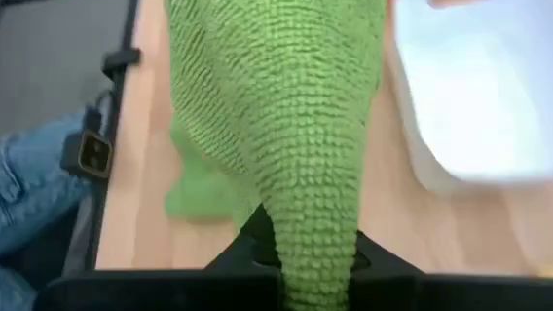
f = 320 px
what depth is the spot at pixel [426, 217] at
(a) 41 millimeters
(b) 81 millimeters
(c) 304 millimeters
(d) 156 millimeters
=> (c) 304 millimeters
Find the depth of the spot at pixel [167, 89].
(a) 206 millimeters
(b) 410 millimeters
=> (b) 410 millimeters
What's the distance to the spot at pixel [495, 213] from the camera position?
(a) 295 millimeters
(b) 441 millimeters
=> (a) 295 millimeters
At what distance from the camera does the spot at pixel [22, 275] appear?
(a) 377 millimeters
(b) 1944 millimeters
(c) 651 millimeters
(d) 1125 millimeters
=> (c) 651 millimeters
Assess if the spot at pixel [33, 247] is at a larger distance from the camera than the spot at pixel [75, 85].
(a) Yes
(b) No
=> (b) No
Depth to the spot at pixel [457, 266], please.
(a) 134 millimeters
(b) 63 millimeters
(c) 30 millimeters
(d) 286 millimeters
=> (d) 286 millimeters
What distance separates the spot at pixel [167, 89] from the spot at pixel [457, 266]?
(a) 1686 millimeters
(b) 377 millimeters
(c) 797 millimeters
=> (b) 377 millimeters
